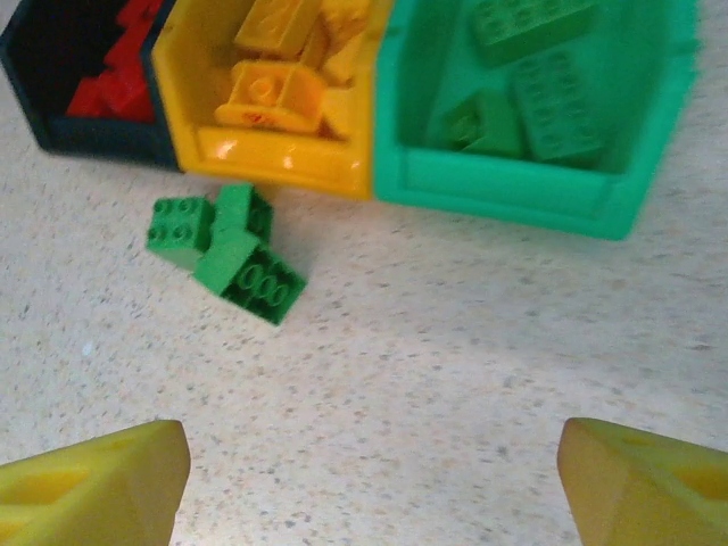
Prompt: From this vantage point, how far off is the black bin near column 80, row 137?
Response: 11.2 inches.

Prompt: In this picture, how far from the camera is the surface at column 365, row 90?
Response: 7.9 inches.

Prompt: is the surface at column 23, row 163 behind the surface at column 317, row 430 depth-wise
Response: Yes.

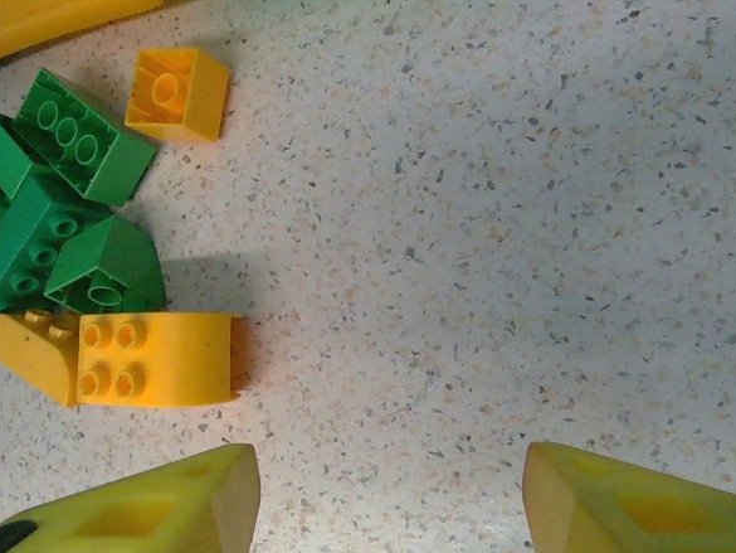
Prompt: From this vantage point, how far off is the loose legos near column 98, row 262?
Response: 7.4 inches.

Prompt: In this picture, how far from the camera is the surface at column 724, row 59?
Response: 5.5 inches.

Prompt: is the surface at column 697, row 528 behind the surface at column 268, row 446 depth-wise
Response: No.

